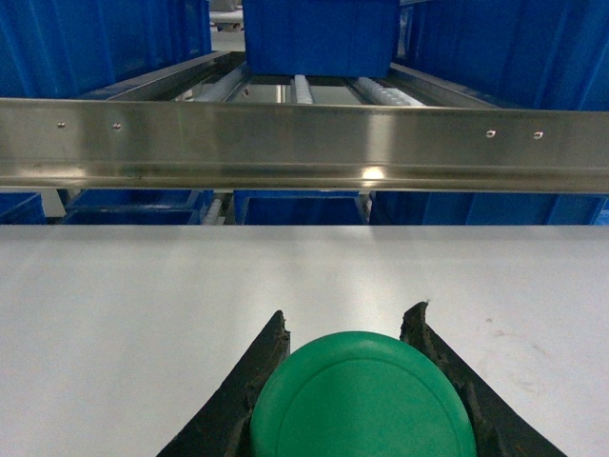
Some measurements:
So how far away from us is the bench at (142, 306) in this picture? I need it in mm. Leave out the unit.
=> 412
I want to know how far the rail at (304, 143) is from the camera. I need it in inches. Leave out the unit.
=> 16.8
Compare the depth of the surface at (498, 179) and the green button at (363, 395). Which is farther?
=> surface at (498, 179)
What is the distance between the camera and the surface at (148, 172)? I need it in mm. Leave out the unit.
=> 436
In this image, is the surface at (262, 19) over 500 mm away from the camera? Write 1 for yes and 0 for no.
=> 1
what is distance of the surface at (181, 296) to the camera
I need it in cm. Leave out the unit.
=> 42.5
